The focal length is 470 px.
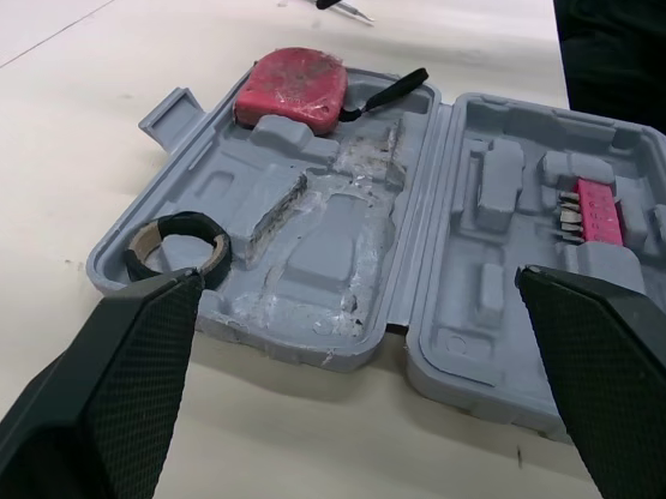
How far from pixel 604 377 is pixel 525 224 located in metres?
0.155

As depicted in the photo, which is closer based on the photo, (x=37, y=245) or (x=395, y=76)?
(x=37, y=245)

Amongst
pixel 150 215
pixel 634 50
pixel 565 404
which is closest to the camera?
pixel 565 404

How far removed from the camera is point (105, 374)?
0.061m

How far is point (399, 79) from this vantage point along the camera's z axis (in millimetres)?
289

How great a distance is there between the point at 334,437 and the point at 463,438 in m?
0.043

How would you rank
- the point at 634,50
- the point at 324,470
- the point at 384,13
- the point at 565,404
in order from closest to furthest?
the point at 565,404 < the point at 324,470 < the point at 384,13 < the point at 634,50

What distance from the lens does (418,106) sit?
0.286 metres

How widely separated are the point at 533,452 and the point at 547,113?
0.192 m

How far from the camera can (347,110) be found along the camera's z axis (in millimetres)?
283

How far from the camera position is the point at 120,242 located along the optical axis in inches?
7.49

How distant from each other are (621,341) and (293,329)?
0.124m

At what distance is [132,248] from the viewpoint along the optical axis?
7.44 inches

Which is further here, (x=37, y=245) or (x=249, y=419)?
(x=37, y=245)

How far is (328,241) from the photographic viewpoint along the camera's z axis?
0.207 metres

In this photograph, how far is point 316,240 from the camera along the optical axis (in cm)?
20.7

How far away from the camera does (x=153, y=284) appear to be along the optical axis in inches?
3.23

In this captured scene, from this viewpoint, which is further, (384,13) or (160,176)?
(384,13)

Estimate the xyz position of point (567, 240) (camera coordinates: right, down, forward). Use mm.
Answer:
(104, -4, 211)

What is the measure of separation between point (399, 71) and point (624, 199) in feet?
0.585

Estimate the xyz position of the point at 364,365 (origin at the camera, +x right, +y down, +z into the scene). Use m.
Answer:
(0.011, 0.042, 0.173)

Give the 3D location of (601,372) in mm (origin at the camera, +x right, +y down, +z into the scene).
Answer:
(42, 19, 74)

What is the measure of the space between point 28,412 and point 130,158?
0.753 ft
